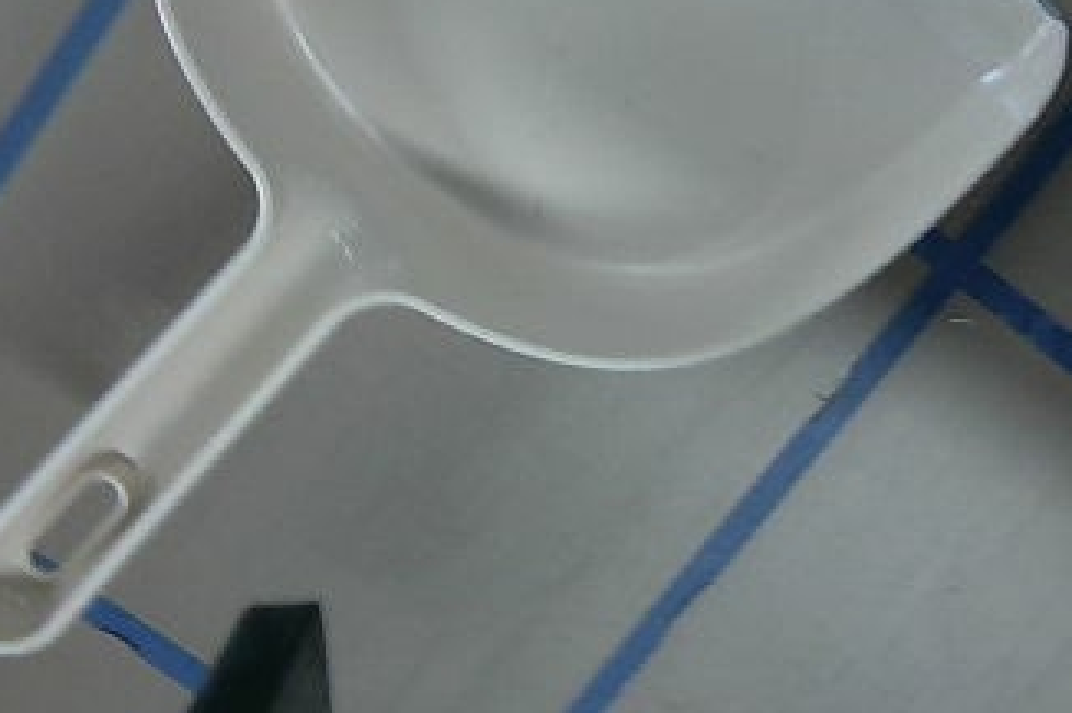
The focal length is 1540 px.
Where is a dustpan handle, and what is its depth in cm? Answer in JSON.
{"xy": [47, 553], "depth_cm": 40.2}
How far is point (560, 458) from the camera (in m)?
0.46
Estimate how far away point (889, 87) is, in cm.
43.0
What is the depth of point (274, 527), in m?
0.46
